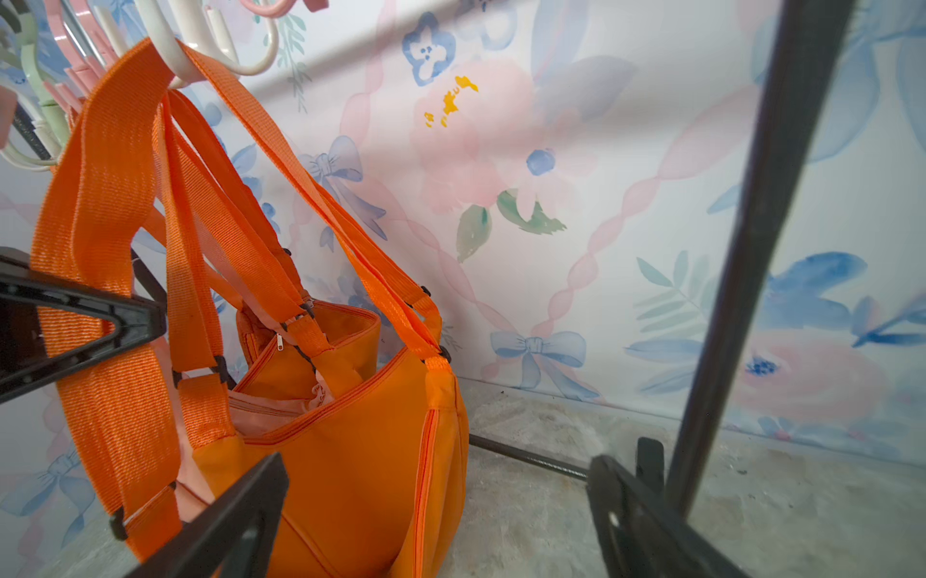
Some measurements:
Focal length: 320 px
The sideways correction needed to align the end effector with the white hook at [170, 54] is 132mm left.
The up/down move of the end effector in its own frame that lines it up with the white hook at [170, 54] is 113mm up.
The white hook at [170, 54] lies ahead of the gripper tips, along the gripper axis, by 122mm.
